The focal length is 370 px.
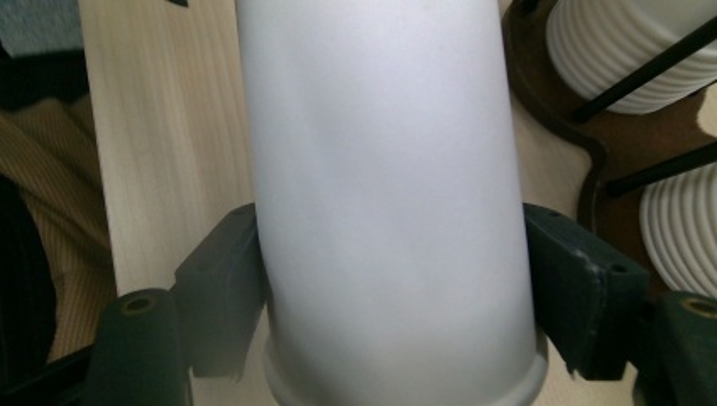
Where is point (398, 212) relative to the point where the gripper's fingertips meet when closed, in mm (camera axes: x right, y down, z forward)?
(-3, -5, -57)

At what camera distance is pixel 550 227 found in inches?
2.97

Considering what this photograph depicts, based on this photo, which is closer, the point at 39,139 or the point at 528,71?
the point at 528,71

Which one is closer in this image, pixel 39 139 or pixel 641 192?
pixel 641 192

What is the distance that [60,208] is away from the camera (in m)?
0.228

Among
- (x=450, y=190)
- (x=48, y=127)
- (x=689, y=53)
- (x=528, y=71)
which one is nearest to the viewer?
(x=450, y=190)

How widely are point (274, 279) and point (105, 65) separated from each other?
166 mm

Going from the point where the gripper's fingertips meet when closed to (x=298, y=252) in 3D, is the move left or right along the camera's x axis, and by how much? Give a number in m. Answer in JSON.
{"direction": "left", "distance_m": 0.019}

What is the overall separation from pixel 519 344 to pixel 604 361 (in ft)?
0.046

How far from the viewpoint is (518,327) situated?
0.213 feet

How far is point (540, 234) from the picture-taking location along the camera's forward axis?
0.246ft

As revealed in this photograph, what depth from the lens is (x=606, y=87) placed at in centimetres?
16.4

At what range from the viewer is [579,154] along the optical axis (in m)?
0.181

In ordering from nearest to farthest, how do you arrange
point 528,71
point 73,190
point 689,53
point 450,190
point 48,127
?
point 450,190
point 689,53
point 528,71
point 73,190
point 48,127

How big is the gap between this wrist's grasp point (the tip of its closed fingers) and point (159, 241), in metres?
0.101

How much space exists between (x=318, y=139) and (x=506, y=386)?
53 mm

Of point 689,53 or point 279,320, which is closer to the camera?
point 279,320

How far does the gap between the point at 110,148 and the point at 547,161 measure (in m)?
0.203

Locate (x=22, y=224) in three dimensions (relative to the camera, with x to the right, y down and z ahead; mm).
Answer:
(-193, 12, 210)

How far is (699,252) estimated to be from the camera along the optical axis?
0.451 ft

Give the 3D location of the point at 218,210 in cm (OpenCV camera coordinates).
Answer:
(-6.0, 0.4, 15.9)

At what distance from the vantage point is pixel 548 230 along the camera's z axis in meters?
0.074

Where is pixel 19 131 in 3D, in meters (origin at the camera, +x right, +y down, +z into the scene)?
(-0.227, -0.048, 0.245)

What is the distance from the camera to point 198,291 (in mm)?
60

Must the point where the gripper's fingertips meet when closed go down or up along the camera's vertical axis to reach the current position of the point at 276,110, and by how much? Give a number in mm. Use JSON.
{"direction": "up", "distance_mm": 21}

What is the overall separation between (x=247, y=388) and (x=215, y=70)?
14.2 centimetres

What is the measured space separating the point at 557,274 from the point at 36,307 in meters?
0.246
